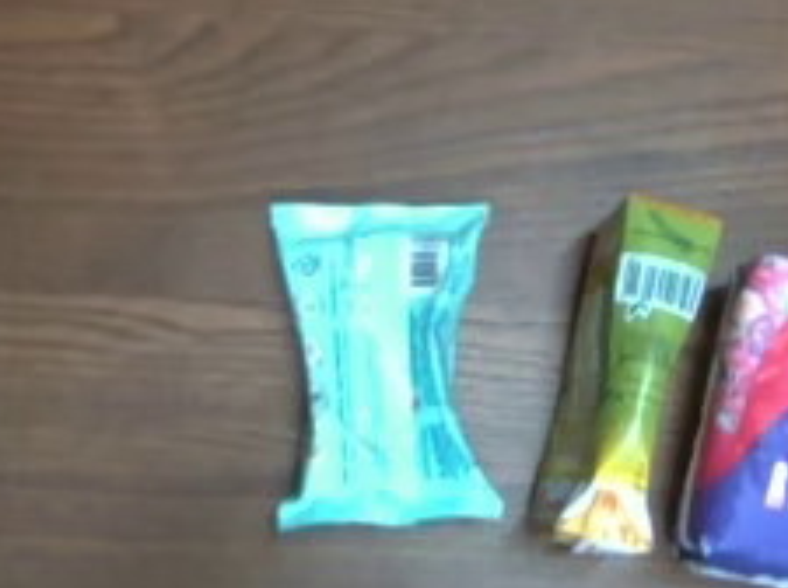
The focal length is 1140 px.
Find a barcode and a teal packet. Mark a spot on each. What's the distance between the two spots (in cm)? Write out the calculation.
Barcode: at (660, 285), depth ≈ 42.4 cm
Teal packet: at (379, 257), depth ≈ 45.4 cm
Difference in the image plane ≈ 10.8 cm
Depth difference = 45.4 - 42.4 = 3.0 cm
Straight-line distance = √(difference in the image plane² + depth difference²) = √(10.8² + 3.0²) = 11.2 cm
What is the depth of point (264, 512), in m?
0.455
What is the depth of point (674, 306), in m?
0.423
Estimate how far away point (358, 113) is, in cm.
48.9
